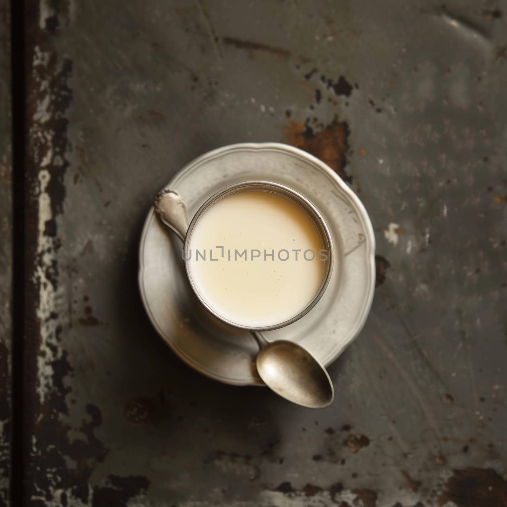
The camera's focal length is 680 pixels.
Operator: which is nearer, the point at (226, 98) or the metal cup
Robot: the metal cup
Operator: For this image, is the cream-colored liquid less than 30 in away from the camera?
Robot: yes
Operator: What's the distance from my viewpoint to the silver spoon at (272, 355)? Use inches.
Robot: 15.7 in
